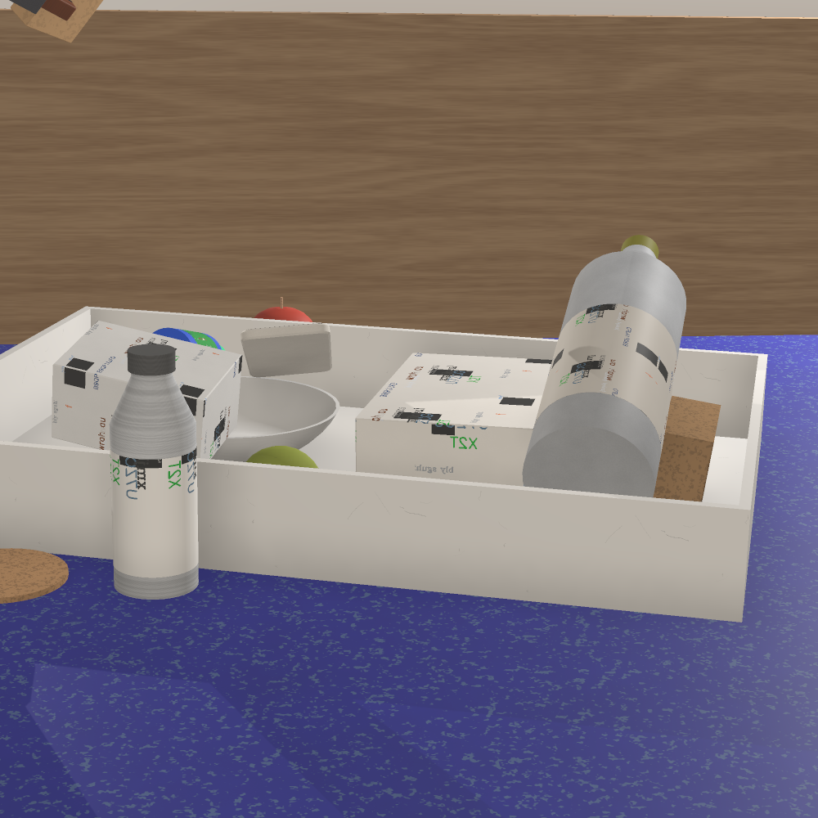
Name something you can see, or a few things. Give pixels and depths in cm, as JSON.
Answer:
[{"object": "box", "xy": [686, 449], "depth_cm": 126.2}, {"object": "phone", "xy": [287, 349], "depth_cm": 142.1}]

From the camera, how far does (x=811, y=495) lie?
4.502 feet

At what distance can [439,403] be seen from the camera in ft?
4.493

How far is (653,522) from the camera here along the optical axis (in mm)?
1125

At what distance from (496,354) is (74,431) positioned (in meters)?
0.391

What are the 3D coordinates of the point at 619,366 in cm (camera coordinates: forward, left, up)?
(122.0, -14.3, 2.9)

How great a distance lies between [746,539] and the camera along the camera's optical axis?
1.115 m

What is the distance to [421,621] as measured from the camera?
112.3 centimetres

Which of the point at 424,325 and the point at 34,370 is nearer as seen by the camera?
the point at 34,370

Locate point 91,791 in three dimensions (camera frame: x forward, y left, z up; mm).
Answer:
(905, 160, -193)

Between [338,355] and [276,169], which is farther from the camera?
[276,169]

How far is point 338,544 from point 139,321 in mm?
486

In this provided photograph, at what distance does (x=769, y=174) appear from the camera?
1971 mm

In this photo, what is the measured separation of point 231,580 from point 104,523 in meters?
0.098

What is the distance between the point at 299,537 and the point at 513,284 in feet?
2.760

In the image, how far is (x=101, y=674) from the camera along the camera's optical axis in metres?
1.039

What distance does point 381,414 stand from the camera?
1342 millimetres

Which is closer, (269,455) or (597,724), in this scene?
(597,724)
